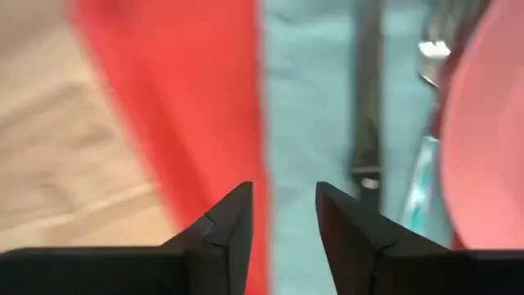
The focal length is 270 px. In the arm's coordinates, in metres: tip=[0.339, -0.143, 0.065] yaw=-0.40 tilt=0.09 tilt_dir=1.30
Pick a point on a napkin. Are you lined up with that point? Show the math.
Napkin: pixel (307, 98)
Spot straight below the gripper: (280, 150)
Error right in the image ≈ 0.016 m
Error up in the image ≈ 0.035 m
Image right, in the arm's axes = (cos(yaw), sin(yaw)) = (cos(-0.40), sin(-0.40)) = (0.921, -0.389)
Image up, in the arm's axes = (-sin(yaw), cos(yaw)) = (0.389, 0.921)
Move = error right · image right + error up · image up = 0.016 · (0.921, -0.389) + 0.035 · (0.389, 0.921) = (0.028, 0.026) m
Goal = tip + move = (0.339, -0.143) + (0.028, 0.026) = (0.367, -0.117) m
Length of the move = √(0.028² + 0.026²) = 0.038 m
Lined up (within 0.02 m)? 0.038 ≥ 0.02, so no
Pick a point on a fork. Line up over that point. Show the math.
Fork: pixel (434, 49)
Spot straight below the gripper: (280, 150)
Error right in the image ≈ 0.085 m
Error up in the image ≈ 0.063 m
Image right, in the arm's axes = (cos(yaw), sin(yaw)) = (cos(-0.40), sin(-0.40)) = (0.921, -0.389)
Image up, in the arm's axes = (-sin(yaw), cos(yaw)) = (0.389, 0.921)
Move = error right · image right + error up · image up = 0.085 · (0.921, -0.389) + 0.063 · (0.389, 0.921) = (0.103, 0.025) m
Goal = tip + move = (0.339, -0.143) + (0.103, 0.025) = (0.442, -0.118) m
Length of the move = √(0.103² + 0.025²) = 0.106 m
Lined up before moving (within 0.02 m)? 0.106 ≥ 0.02, so no
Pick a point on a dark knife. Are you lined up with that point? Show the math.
Dark knife: pixel (368, 91)
Spot straight below the gripper: (280, 150)
Error right in the image ≈ 0.053 m
Error up in the image ≈ 0.040 m
Image right, in the arm's axes = (cos(yaw), sin(yaw)) = (cos(-0.40), sin(-0.40)) = (0.921, -0.389)
Image up, in the arm's axes = (-sin(yaw), cos(yaw)) = (0.389, 0.921)
Move = error right · image right + error up · image up = 0.053 · (0.921, -0.389) + 0.040 · (0.389, 0.921) = (0.064, 0.016) m
Goal = tip + move = (0.339, -0.143) + (0.064, 0.016) = (0.403, -0.127) m
Length of the move = √(0.064² + 0.016²) = 0.066 m
Lined up (within 0.02 m)? 0.066 ≥ 0.02, so no
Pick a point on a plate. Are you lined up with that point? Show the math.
Plate: pixel (491, 123)
Spot straight below the gripper: (280, 150)
Error right in the image ≈ 0.122 m
Error up in the image ≈ 0.022 m
Image right, in the arm's axes = (cos(yaw), sin(yaw)) = (cos(-0.40), sin(-0.40)) = (0.921, -0.389)
Image up, in the arm's axes = (-sin(yaw), cos(yaw)) = (0.389, 0.921)
Move = error right · image right + error up · image up = 0.122 · (0.921, -0.389) + 0.022 · (0.389, 0.921) = (0.121, -0.027) m
Goal = tip + move = (0.339, -0.143) + (0.121, -0.027) = (0.460, -0.170) m
Length of the move = √(0.121² + (-0.027)²) = 0.124 m
Lined up (within 0.02 m)? 0.124 ≥ 0.02, so no
